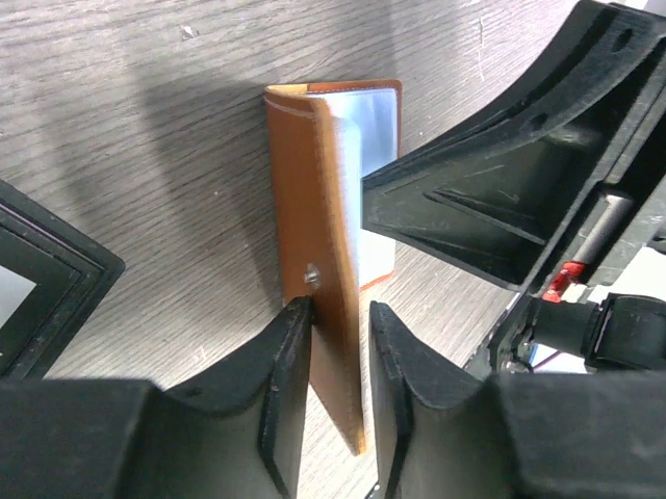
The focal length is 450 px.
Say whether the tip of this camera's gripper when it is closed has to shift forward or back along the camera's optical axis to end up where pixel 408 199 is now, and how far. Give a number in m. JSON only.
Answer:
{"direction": "forward", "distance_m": 0.027}

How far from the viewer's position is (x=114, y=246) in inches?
5.51

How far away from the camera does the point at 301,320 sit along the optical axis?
0.118m

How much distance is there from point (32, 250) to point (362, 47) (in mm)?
156

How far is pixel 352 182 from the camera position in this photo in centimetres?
12.2

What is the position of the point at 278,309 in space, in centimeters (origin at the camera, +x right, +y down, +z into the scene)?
(-2.4, 2.7, 20.1)

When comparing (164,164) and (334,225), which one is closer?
(334,225)

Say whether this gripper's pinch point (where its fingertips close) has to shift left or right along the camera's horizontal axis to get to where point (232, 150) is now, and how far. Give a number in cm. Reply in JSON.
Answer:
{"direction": "left", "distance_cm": 3.7}

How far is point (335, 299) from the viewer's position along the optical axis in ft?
0.430

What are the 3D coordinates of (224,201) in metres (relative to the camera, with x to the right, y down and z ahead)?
(-0.040, -0.018, 0.166)

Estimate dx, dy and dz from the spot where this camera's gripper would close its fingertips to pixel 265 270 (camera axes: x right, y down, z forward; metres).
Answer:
(-0.029, -0.010, 0.040)

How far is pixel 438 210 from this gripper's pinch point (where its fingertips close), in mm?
60

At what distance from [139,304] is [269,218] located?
59mm

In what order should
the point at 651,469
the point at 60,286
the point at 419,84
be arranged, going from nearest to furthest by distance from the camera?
1. the point at 651,469
2. the point at 60,286
3. the point at 419,84

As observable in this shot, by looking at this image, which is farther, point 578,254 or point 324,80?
point 324,80

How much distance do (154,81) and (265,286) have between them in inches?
3.55

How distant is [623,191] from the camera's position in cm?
14.9

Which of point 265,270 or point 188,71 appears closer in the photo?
point 188,71

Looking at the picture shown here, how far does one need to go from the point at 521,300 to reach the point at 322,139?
0.422m

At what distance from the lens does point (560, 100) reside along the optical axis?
0.478 ft

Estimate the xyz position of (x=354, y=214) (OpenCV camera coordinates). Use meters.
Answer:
(0.006, -0.010, 0.124)

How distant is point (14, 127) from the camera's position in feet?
0.373

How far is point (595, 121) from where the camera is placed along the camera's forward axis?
0.475 feet

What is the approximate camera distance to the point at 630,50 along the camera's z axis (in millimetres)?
128

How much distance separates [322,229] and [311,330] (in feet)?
0.102

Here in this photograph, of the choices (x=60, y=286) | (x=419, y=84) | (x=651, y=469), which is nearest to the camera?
(x=651, y=469)
